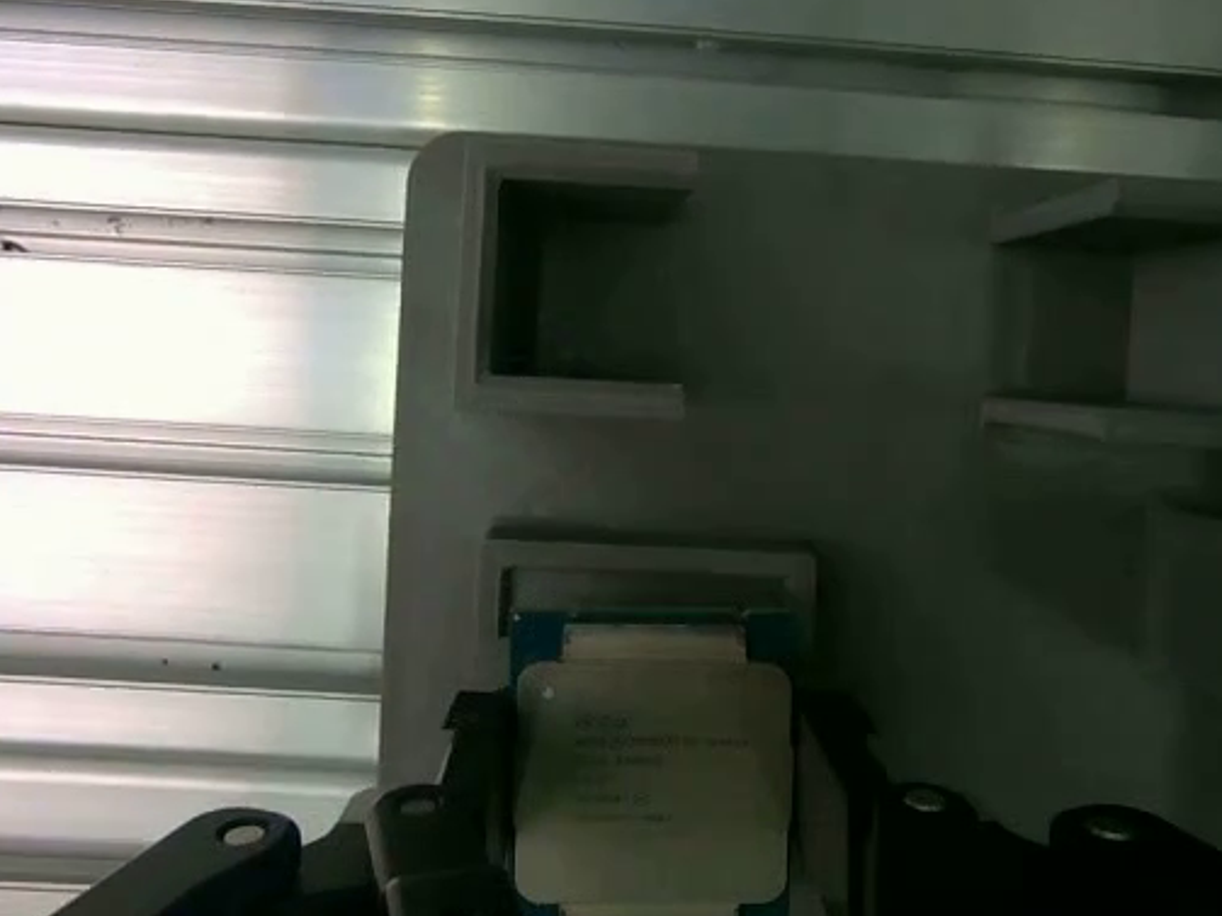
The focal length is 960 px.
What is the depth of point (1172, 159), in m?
0.182
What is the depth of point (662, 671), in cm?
14.3
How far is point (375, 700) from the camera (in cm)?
18.0
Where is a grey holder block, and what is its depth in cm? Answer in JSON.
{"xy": [1160, 307], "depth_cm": 16.7}
